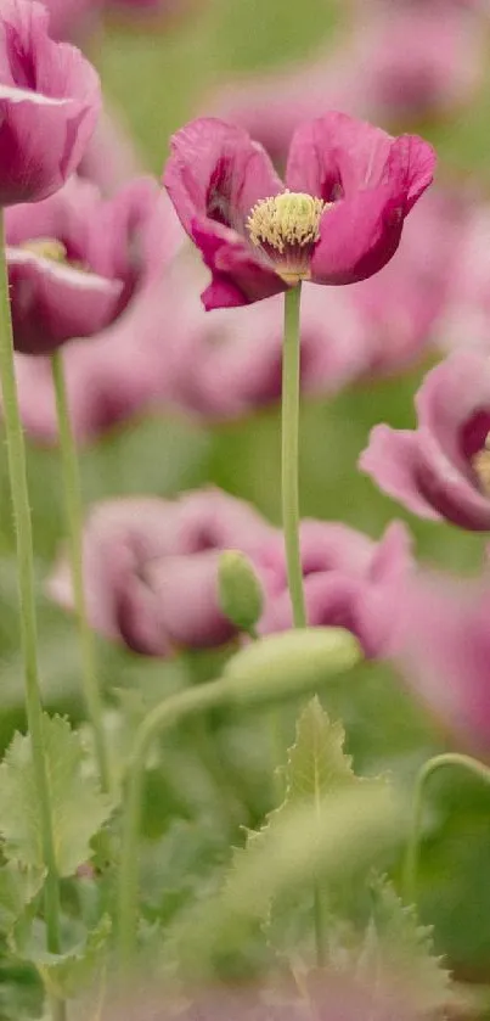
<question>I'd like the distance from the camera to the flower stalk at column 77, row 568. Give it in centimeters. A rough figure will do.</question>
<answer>71 cm from the camera.</answer>
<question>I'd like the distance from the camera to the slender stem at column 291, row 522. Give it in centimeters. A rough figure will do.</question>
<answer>68 cm from the camera.</answer>
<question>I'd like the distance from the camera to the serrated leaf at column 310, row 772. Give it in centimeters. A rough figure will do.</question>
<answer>63 cm from the camera.</answer>
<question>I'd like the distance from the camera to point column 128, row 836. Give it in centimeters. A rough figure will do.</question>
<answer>67 cm from the camera.</answer>
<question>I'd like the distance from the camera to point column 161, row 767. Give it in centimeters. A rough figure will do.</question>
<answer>73 cm from the camera.</answer>
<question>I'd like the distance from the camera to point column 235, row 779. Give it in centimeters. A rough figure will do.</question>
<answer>73 cm from the camera.</answer>
